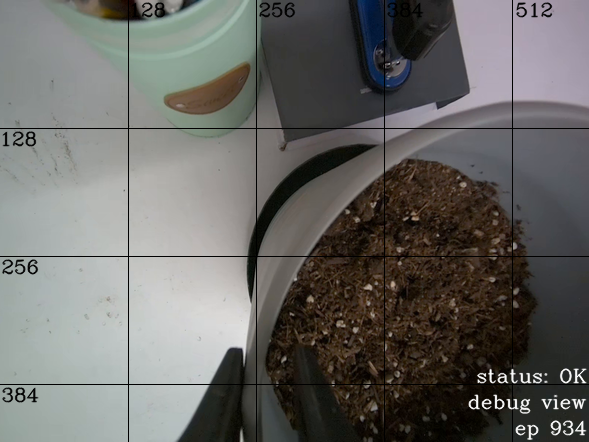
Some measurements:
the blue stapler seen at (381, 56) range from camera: 20.8 centimetres.
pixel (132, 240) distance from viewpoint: 23.0 centimetres.
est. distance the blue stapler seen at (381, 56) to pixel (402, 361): 21.3 centimetres.
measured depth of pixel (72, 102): 21.4 centimetres.
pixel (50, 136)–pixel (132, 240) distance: 11.9 centimetres.
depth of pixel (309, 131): 21.0 centimetres.
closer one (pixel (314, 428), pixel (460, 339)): Pixel (314, 428).
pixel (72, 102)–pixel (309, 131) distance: 22.5 centimetres.
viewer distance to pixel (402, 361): 16.7 centimetres.
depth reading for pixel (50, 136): 21.2 centimetres.
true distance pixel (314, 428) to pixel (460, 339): 15.3 centimetres.
